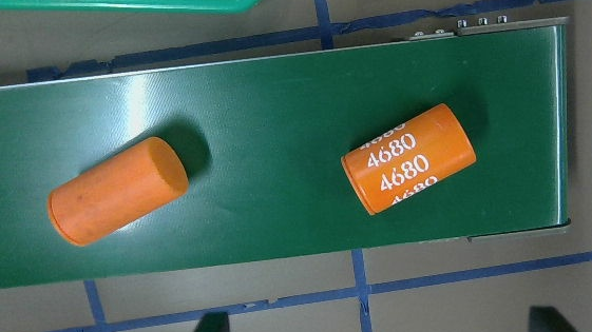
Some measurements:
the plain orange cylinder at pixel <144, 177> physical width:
1.8 in
